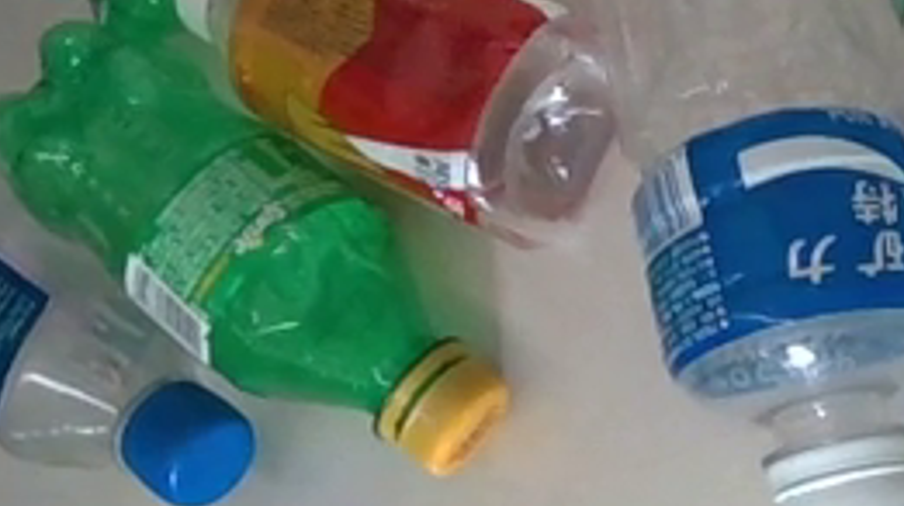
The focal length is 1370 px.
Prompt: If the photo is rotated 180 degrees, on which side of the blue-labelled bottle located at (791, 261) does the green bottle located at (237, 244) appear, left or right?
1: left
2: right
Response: 2

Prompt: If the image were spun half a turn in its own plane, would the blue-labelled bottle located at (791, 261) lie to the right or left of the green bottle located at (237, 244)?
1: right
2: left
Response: 2

